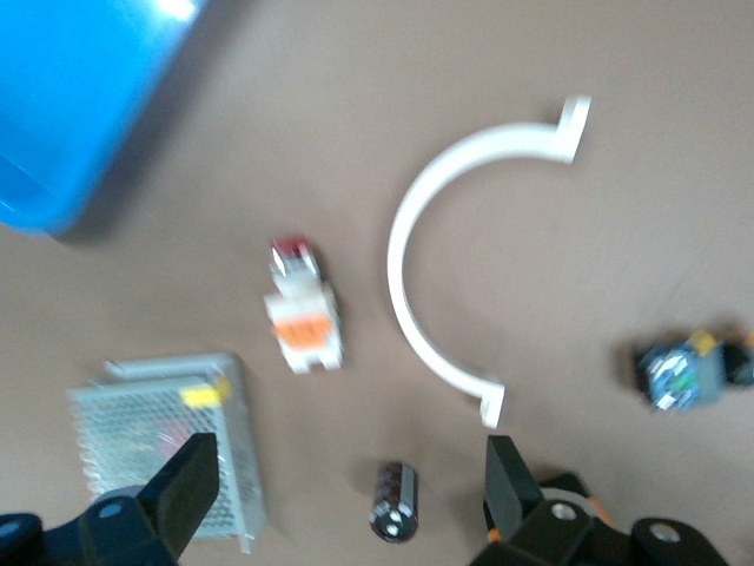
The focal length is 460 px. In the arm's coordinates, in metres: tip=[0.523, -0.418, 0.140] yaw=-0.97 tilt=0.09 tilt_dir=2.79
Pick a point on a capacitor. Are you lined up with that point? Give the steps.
Capacitor: at (394, 519)
Where the gripper would land: (380, 351)
Offset right in the image ≈ 0.009 m
Offset up in the image ≈ -0.091 m
Image right, in the arm's axes = (cos(yaw), sin(yaw)) = (cos(-0.97), sin(-0.97)) = (0.565, -0.825)
Image up, in the arm's axes = (-sin(yaw), cos(yaw)) = (0.825, 0.565)
Move = offset right * image right + offset up * image up = 0.009 * (0.565, -0.825) + (-0.091) * (0.825, 0.565) = (-0.070, -0.059) m
Target = tip + move = (0.523, -0.418) + (-0.070, -0.059) = (0.453, -0.477) m
Distance to move = sqrt((-0.070)^2 + (-0.059)^2) = 0.092 m
Lined up (within 0.02 m)? 0.092 >= 0.02, so no
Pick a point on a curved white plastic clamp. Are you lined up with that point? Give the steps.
Curved white plastic clamp: at (548, 142)
Where the gripper would land: (380, 351)
Offset right in the image ≈ 0.098 m
Offset up in the image ≈ 0.128 m
Image right, in the arm's axes = (cos(yaw), sin(yaw)) = (cos(-0.97), sin(-0.97)) = (0.565, -0.825)
Image up, in the arm's axes = (-sin(yaw), cos(yaw)) = (0.825, 0.565)
Move = offset right * image right + offset up * image up = 0.098 * (0.565, -0.825) + 0.128 * (0.825, 0.565) = (0.161, -0.009) m
Target = tip + move = (0.523, -0.418) + (0.161, -0.009) = (0.684, -0.427) m
Distance to move = sqrt(0.161^2 + (-0.009)^2) = 0.161 m
Lined up (within 0.02 m)? 0.161 >= 0.02, so no
